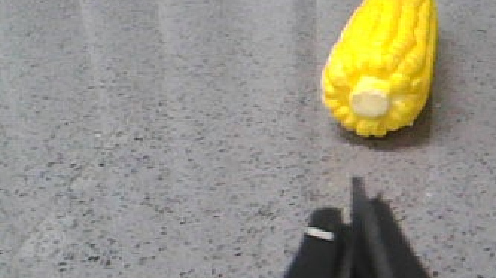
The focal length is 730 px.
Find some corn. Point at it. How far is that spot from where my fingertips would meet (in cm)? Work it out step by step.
Where the fingertips would meet: at (359, 260), depth ~ 11.7 cm
Corn: at (380, 66), depth ~ 32.2 cm
Ahead = object depth - fingertip depth = 32.2 - 11.7 = 20.5 cm
Right of the fingertips ~ 1.5 cm
Down from the fingertips ~ -2.9 cm
Total distance = sqrt(ahead**2 + right**2 + down**2) = sqrt(20.5**2 + 1.5**2 + (-2.9)**2) = 20.8 cm
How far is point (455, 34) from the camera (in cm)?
47.1
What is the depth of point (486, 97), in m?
0.386
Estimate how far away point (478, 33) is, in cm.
47.3
